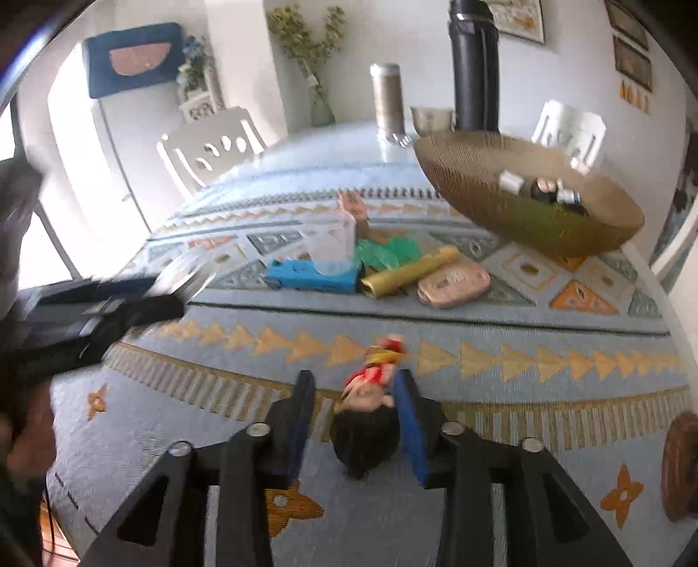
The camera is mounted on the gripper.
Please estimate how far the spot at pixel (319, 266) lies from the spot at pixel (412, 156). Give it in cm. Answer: 35.7 centimetres
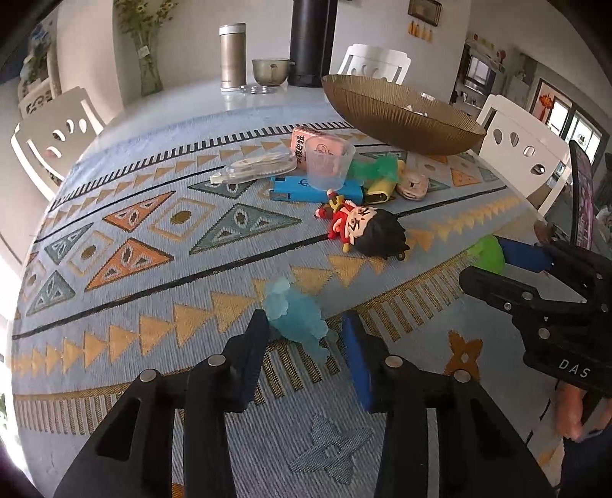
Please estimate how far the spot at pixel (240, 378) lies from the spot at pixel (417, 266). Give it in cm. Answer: 14.2 centimetres
